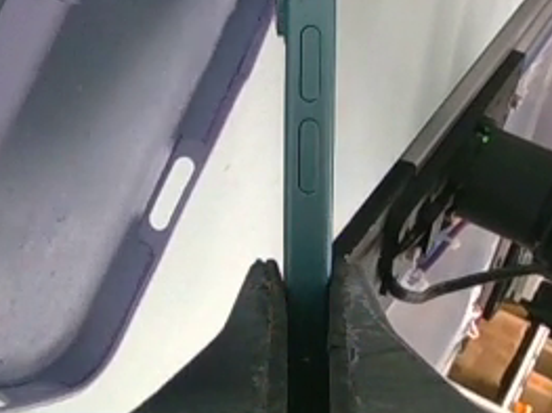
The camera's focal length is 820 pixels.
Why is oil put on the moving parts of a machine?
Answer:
Oil reduces friction and wear between the parts.
Q: distance between the lavender phone case at [66, 151] and the point at [210, 204]?
Answer:
roughly 7.9 centimetres
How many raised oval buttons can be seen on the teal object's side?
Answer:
There are two oval buttons on its side.
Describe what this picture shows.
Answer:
Dark gripper jaws hold a slim teal device edge-on over a white surface, with a purple-grey case-like object on the left and dark equipment with a cable on the right.
